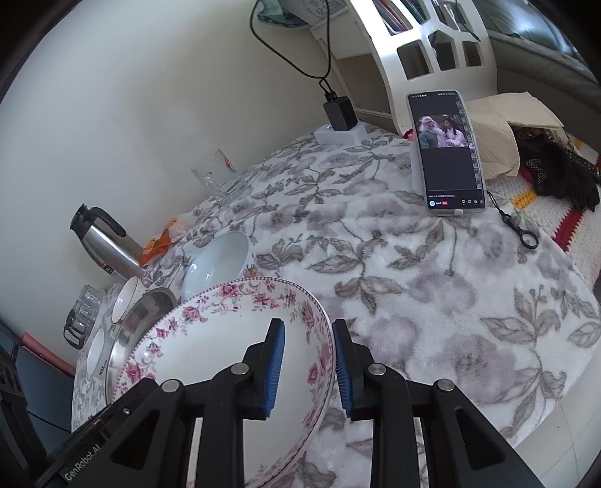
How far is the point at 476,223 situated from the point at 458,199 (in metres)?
0.033

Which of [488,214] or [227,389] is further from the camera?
[488,214]

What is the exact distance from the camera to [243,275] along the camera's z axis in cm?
24.2

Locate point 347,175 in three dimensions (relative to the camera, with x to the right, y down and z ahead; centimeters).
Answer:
(6.9, -14.5, 35.0)

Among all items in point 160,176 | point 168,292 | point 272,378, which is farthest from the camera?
point 160,176

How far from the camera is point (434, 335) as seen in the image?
16.6 centimetres

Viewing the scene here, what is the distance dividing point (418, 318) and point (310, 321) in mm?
103

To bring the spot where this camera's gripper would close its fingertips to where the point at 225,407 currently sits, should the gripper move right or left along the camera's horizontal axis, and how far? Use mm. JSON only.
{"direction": "left", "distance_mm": 25}

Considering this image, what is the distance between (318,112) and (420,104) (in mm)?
426

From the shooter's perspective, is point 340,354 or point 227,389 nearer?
point 227,389

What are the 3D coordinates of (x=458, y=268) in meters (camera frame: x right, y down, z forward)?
(0.147, 0.004, 0.187)

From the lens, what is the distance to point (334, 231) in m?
0.284

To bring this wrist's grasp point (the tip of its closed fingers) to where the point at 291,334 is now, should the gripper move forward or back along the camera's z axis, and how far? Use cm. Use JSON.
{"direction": "forward", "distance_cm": 2.5}

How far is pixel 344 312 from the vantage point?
0.219m

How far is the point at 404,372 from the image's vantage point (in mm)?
161

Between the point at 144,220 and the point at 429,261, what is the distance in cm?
75.3

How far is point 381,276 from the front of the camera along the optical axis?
0.728 feet

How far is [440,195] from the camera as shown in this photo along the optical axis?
0.710ft

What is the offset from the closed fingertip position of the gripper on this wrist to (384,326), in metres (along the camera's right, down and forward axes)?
(0.070, 0.018, 0.063)

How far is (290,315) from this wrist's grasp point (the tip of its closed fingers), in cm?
3.7

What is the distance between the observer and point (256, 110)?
0.506 m

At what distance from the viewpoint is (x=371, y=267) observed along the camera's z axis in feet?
0.766

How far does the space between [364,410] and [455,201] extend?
0.236 metres

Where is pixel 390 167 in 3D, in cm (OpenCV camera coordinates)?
(13.2, -14.8, 31.4)

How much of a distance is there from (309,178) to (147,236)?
0.582 m

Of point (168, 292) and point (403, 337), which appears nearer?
point (403, 337)

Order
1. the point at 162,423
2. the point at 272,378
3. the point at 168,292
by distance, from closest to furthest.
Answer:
the point at 162,423, the point at 272,378, the point at 168,292
